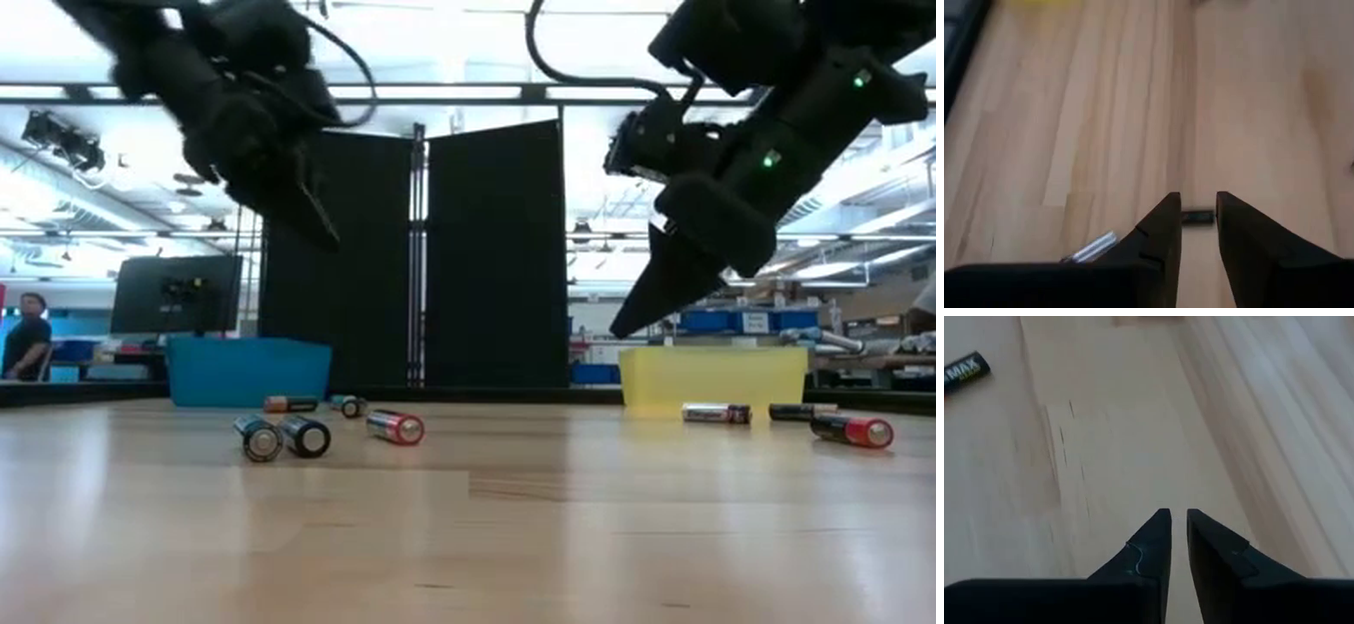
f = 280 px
What's the along-axis gap between the gripper tips and the small dark battery seen at (1198, 217)?
Answer:
3.8 in
Seen from my wrist camera, is the small dark battery seen at (1198, 217) above or below my line, and how far?
Answer:
2.7 in down
